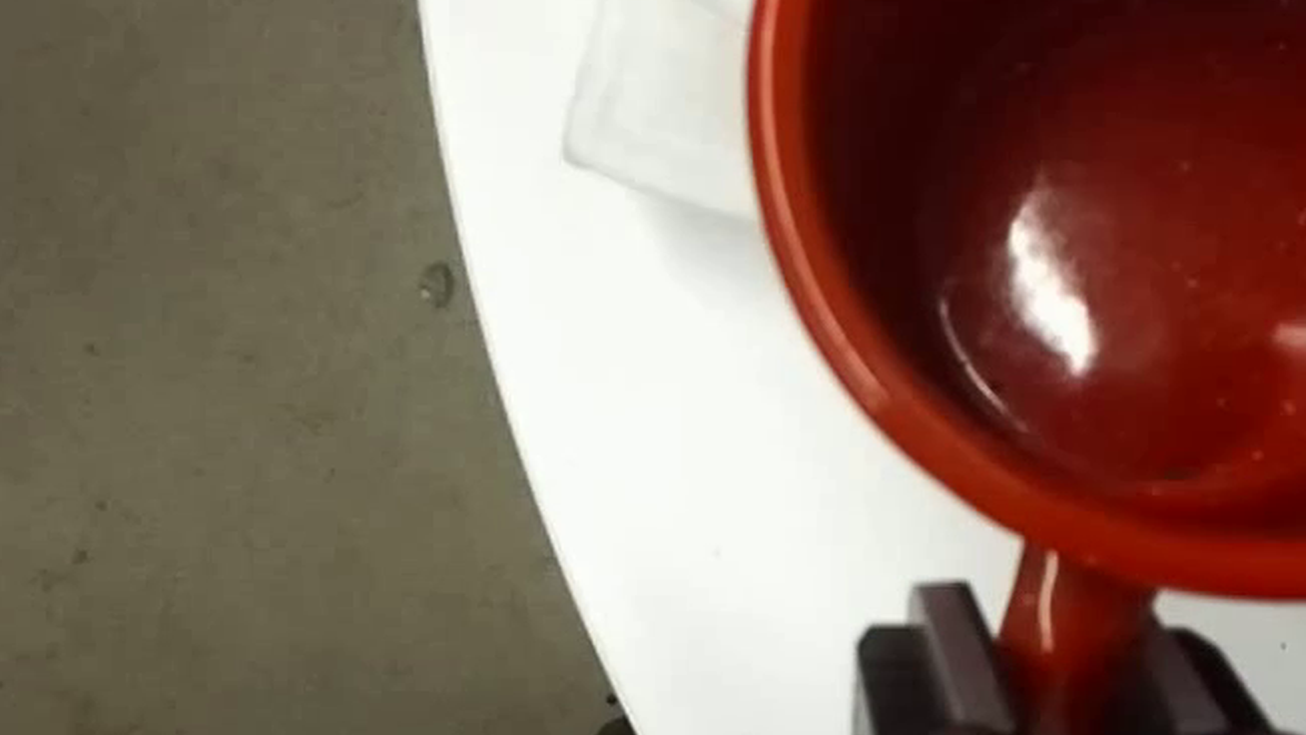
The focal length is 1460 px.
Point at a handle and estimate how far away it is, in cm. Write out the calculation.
Pixel: (1077, 620)
Edge pixels: (1001, 632), (1114, 677)
Size in the image = sqrt((1114 - 1001)^2 + (677 - 632)^2) = 122 px
Real size: about 1.2 cm
Distance from the camera = focal length * real size / size in the image = 1460 * 1.2 / 122 = 14.4 cm
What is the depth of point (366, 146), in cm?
116.8
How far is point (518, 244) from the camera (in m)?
0.335
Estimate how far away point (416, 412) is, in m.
1.206
